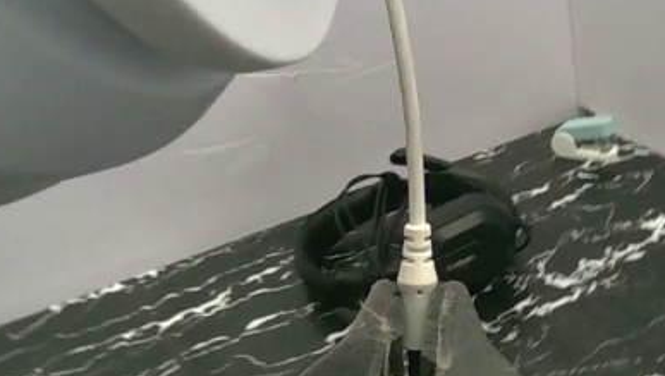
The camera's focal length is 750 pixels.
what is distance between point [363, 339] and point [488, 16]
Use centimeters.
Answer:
73.0 centimeters
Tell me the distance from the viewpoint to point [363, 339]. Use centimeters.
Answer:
10.9 centimeters
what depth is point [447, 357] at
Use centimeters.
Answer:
9.8 centimeters
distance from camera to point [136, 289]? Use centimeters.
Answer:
69.2 centimeters
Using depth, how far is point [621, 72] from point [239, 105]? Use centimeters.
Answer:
40.0 centimeters
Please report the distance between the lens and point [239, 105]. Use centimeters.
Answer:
72.6 centimeters
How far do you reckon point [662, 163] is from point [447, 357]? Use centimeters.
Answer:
66.6 centimeters
